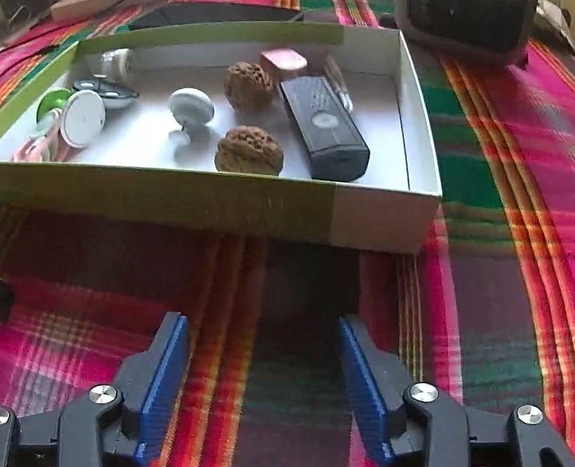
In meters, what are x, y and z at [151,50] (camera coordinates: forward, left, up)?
(0.233, 0.096, 0.133)

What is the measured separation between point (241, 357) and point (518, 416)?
0.092 meters

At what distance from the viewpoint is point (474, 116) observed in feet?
0.697

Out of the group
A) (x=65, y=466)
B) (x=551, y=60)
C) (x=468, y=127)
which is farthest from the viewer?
(x=551, y=60)

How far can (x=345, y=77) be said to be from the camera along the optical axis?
9.14 inches

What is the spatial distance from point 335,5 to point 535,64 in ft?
0.719

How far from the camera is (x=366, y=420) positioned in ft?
0.280

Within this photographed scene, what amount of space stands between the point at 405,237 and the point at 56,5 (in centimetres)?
57.0

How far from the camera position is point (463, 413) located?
73mm

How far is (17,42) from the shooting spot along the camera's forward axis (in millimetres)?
384

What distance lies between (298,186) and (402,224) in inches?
1.70

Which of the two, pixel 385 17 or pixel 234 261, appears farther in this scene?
pixel 385 17

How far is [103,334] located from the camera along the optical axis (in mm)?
130

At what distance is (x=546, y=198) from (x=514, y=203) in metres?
0.027

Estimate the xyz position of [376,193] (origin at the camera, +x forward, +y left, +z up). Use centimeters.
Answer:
(12.6, -3.1, 1.4)

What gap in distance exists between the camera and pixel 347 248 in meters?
0.153

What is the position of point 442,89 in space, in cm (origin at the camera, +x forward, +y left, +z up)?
(23.2, -11.0, 9.9)

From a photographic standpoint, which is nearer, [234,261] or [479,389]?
[479,389]

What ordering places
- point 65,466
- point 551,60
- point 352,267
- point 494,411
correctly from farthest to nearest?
1. point 551,60
2. point 352,267
3. point 494,411
4. point 65,466

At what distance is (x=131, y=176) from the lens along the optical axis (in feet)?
0.437

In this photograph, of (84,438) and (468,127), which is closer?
(84,438)

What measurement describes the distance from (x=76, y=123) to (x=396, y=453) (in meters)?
0.214

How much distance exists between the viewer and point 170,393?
3.68 inches
